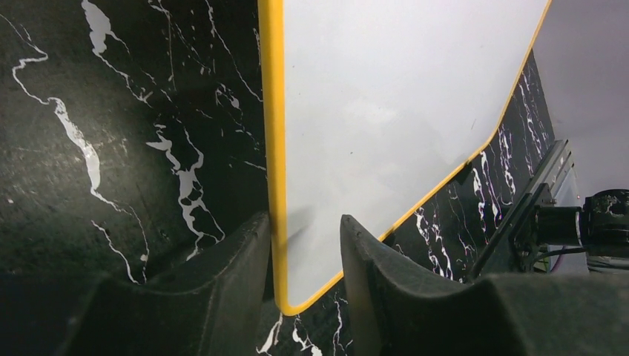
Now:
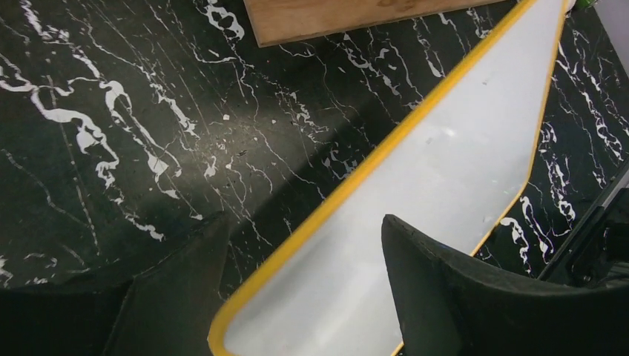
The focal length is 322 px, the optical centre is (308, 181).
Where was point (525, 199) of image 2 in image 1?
[483, 154]
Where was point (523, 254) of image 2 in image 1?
[481, 209]
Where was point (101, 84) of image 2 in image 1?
out of view
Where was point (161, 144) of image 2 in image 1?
out of view
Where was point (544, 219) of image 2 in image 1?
[495, 182]
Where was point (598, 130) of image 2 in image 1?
[528, 123]
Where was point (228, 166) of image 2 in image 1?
out of view
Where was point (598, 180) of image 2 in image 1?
[529, 167]
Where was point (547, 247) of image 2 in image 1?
[497, 211]
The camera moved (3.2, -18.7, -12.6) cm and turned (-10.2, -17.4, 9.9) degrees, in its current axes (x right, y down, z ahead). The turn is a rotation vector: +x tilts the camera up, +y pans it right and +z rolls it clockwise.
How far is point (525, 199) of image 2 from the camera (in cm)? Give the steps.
In image 1: (483, 154)
Lens distortion: small
With the camera's turn undone = (483, 154) rotated by (10.2, 17.4, -9.9) degrees = (638, 29)
Shift in y = 29 - 199 = -170 px
Pixels from centre = 29 - 181 = -152 px
Depth = (focal length · move down - pixels from centre · move ahead) / shift = (322 · (-18.7) - (-152) · (-12.6)) / (-170) = (-6021.4 - 1915.2) / (-170) = -7936.6 / (-170) = 46.7 cm
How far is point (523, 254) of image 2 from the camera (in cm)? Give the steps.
In image 1: (481, 209)
Lens distortion: small
With the camera's turn undone = (481, 209) rotated by (10.2, 17.4, -9.9) degrees = (637, 103)
Shift in y = 103 - 254 = -151 px
Pixels from centre = 103 - 181 = -78 px
Depth = (focal length · move down - pixels from centre · move ahead) / shift = (322 · (-18.7) - (-78) · (-12.6)) / (-151) = (-6021.4 - 982.8) / (-151) = -7004.2 / (-151) = 46.4 cm
